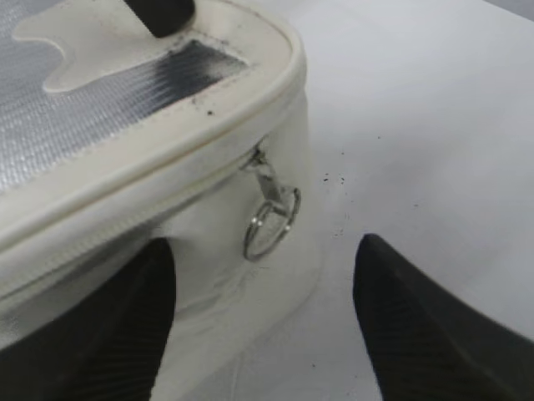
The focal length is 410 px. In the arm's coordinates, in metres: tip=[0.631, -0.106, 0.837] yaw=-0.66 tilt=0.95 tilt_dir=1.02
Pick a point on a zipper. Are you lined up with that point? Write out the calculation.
Zipper: at (126, 226)
Spot straight below the gripper: (293, 338)
Gap right in the image ≈ -0.031 m
Gap up in the image ≈ 0.005 m
Image right, in the arm's axes = (cos(yaw), sin(yaw)) = (cos(-0.66), sin(-0.66)) = (0.790, -0.613)
Image up, in the arm's axes = (-sin(yaw), cos(yaw)) = (0.613, 0.790)
Move = gap right * image right + gap up * image up = -0.031 * (0.790, -0.613) + 0.005 * (0.613, 0.790) = (-0.021, 0.023) m
Goal = tip + move = (0.631, -0.106) + (-0.021, 0.023) = (0.610, -0.083) m
Length of the move = sqrt((-0.021)^2 + 0.023^2) = 0.031 m
Lined up (within 0.02 m)? 0.031 >= 0.02, so no
